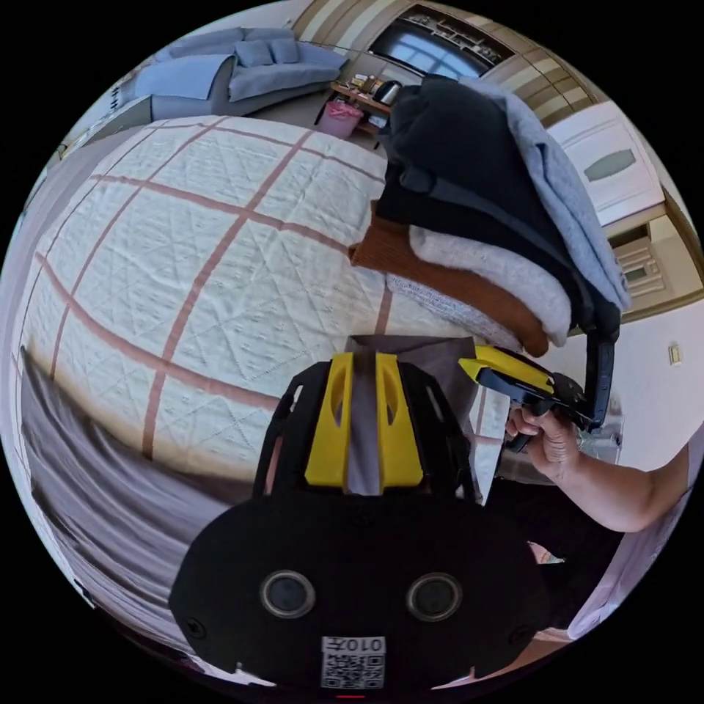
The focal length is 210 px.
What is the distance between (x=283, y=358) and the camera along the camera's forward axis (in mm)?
200

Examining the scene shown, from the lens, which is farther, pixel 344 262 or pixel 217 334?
pixel 344 262

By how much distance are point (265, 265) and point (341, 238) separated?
0.104 m

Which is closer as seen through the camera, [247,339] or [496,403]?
[247,339]

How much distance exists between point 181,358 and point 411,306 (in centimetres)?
27.7

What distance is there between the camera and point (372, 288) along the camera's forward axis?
247 mm

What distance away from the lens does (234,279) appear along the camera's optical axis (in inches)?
7.35

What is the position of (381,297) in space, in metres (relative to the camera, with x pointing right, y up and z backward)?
(0.035, 0.078, -0.250)

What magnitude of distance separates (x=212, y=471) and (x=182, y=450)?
0.038 meters

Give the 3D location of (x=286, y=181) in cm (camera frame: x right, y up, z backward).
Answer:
(-9.6, 25.2, -21.7)

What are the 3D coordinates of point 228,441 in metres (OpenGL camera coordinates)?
(-0.123, -0.080, -0.171)

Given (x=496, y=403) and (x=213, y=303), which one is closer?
(x=213, y=303)

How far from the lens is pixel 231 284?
0.185m

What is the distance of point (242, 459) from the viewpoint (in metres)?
0.173

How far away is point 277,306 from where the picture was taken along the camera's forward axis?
202mm

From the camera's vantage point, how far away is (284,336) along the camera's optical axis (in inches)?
7.97

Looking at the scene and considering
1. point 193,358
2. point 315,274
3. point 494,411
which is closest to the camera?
point 193,358

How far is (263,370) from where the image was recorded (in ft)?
0.628

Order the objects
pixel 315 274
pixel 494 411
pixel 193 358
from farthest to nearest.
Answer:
1. pixel 494 411
2. pixel 315 274
3. pixel 193 358

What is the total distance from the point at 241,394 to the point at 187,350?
0.237 ft

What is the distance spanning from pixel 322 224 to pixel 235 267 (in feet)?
0.403

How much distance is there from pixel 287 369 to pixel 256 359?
32mm

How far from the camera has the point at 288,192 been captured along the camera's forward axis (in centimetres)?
21.7
